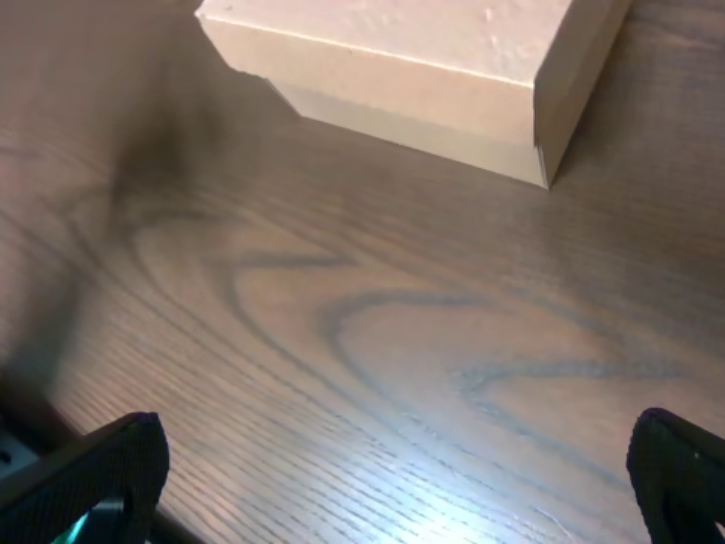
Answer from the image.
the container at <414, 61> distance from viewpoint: 8.2 in
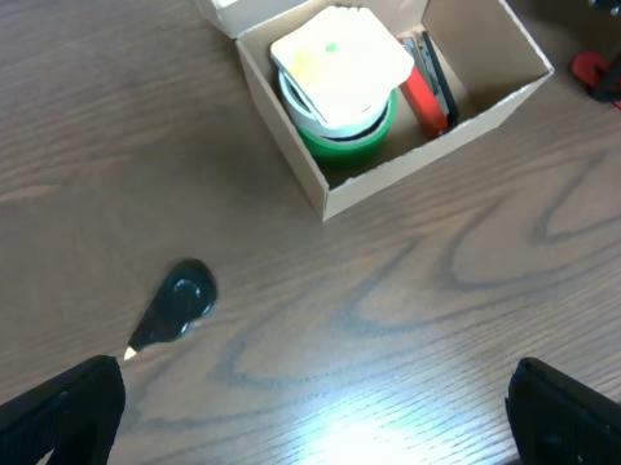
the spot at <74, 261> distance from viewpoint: 14.8 in
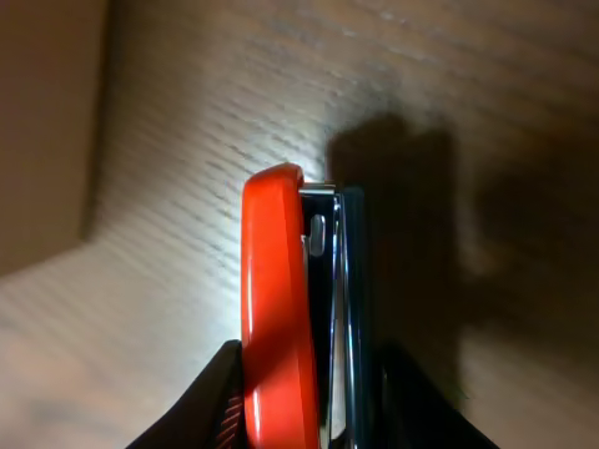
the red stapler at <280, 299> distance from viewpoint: 2.9 in
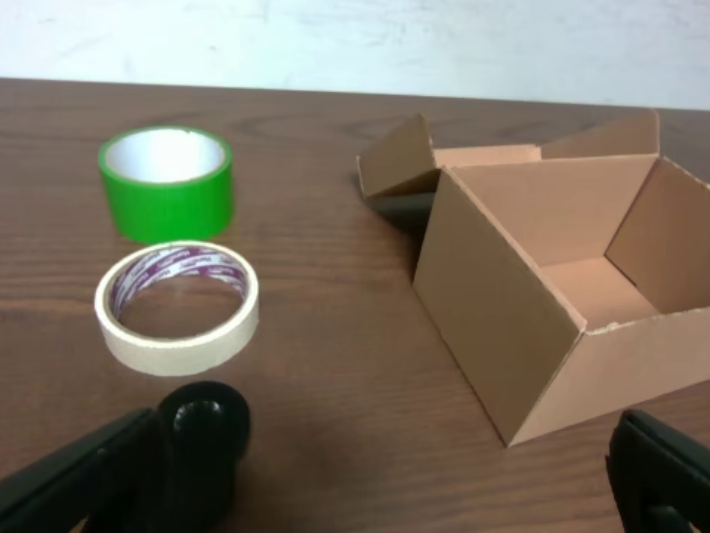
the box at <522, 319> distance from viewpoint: 9.0 in
